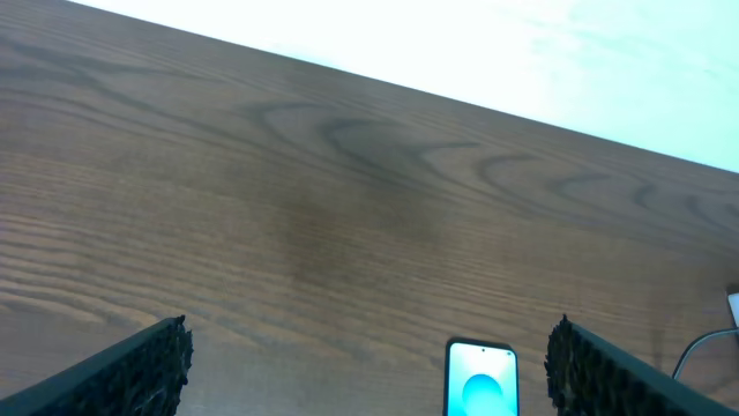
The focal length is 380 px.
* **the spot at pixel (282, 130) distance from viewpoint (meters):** 0.444
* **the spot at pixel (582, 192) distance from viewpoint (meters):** 0.510
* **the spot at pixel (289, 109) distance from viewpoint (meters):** 0.458
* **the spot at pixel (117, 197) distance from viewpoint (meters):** 0.371
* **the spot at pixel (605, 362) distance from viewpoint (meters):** 0.074
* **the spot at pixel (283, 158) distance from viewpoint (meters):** 0.429
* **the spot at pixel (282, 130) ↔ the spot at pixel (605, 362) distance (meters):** 0.418
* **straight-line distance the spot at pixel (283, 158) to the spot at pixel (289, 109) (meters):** 0.070
